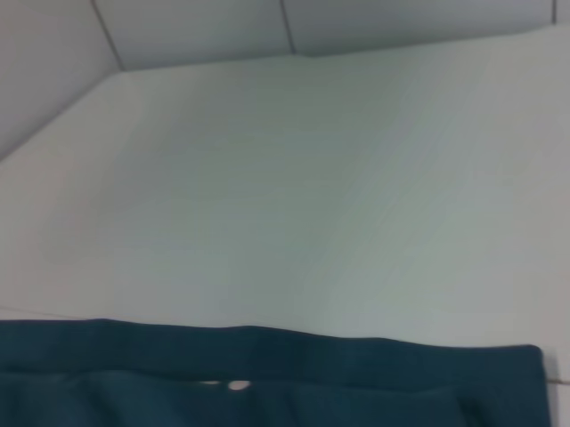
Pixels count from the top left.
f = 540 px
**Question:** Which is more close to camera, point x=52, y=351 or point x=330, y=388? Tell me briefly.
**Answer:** Of point x=52, y=351 and point x=330, y=388, the camera is closer to point x=330, y=388.

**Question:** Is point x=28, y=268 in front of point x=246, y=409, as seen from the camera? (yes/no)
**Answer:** No.

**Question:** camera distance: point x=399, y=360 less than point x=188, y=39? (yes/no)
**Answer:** Yes.

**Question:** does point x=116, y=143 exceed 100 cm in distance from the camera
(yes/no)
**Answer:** No.

